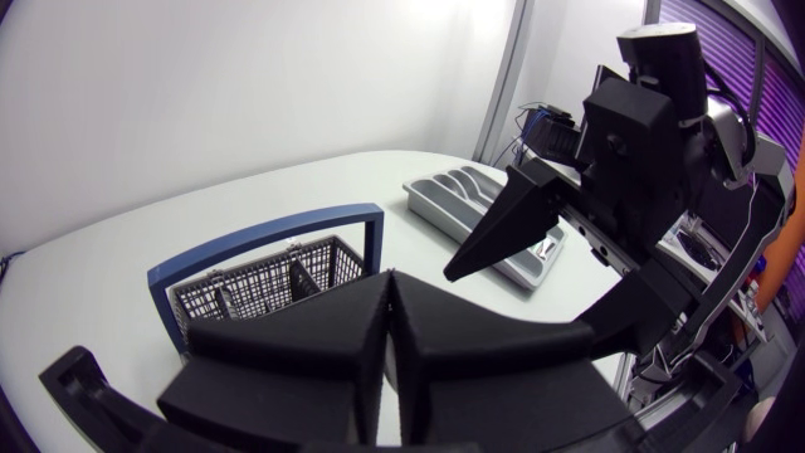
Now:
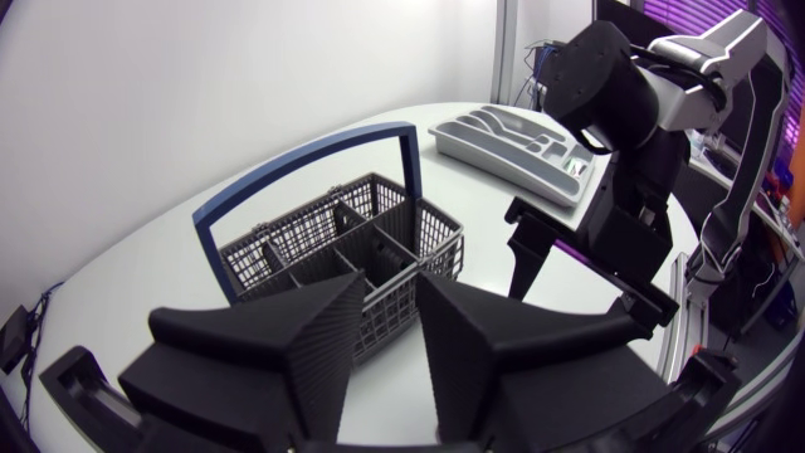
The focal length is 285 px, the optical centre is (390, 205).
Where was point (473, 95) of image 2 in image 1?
[458, 143]
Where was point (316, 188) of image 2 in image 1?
hidden
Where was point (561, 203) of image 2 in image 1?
[520, 283]
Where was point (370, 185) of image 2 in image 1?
[330, 247]
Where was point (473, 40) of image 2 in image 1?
[470, 91]
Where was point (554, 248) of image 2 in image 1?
hidden
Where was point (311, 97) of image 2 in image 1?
[295, 124]
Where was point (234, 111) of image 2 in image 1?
[217, 124]
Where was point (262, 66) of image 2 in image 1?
[253, 83]
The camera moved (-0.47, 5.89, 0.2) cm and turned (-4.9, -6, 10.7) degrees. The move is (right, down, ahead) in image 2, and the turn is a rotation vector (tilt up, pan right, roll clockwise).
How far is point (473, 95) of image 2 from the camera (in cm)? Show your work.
In image 1: (458, 143)
Lens distortion: too large to triangulate
Estimated depth ~ 124.1 cm
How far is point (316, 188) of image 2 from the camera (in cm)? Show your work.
In image 1: hidden, so can't triangulate
Estimated depth ~ 55.3 cm
